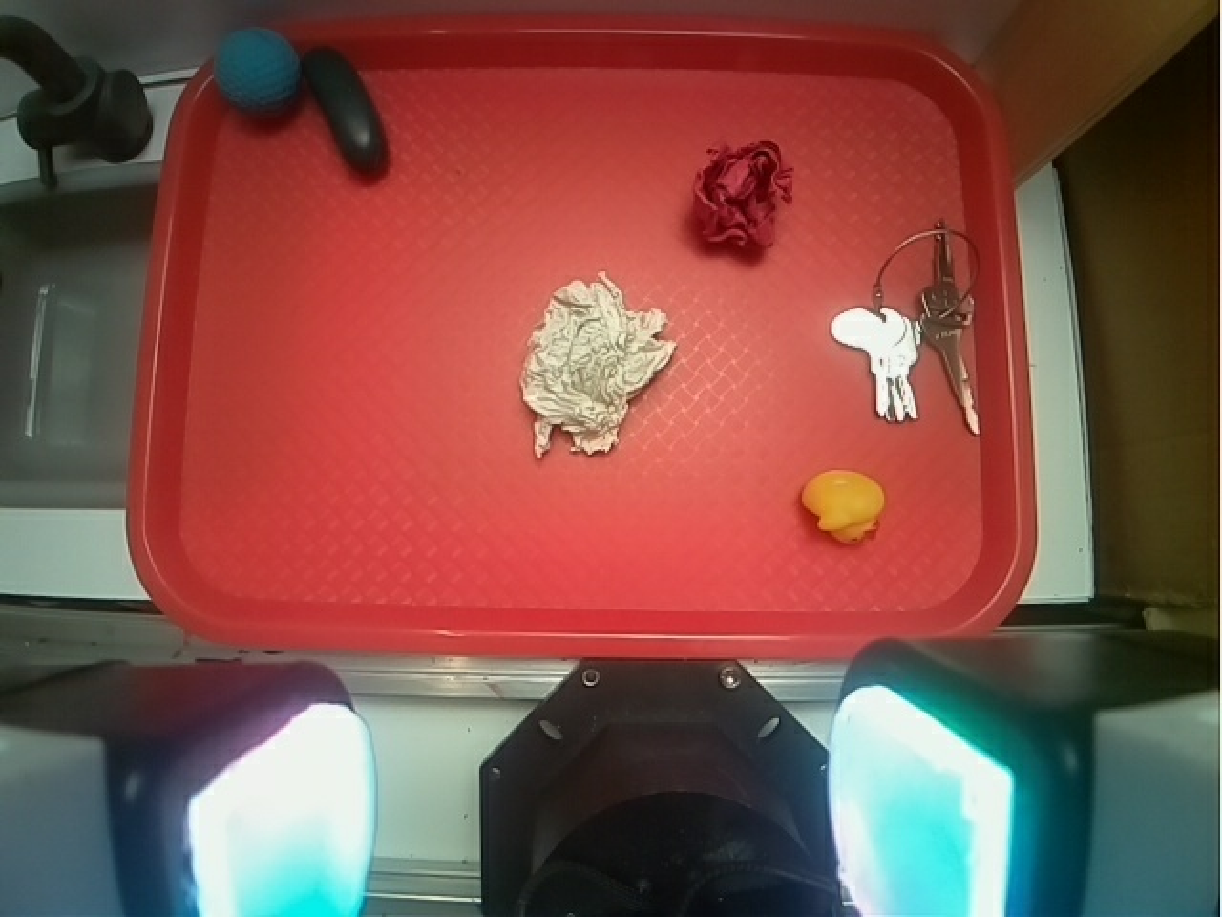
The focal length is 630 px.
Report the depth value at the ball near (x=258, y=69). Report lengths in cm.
Its depth is about 28.6 cm.

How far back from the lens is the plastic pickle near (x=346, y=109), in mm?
Its depth is about 293 mm.

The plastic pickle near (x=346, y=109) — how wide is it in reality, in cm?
About 2.4 cm.

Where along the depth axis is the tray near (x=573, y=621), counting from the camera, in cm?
Maybe 28.3 cm.

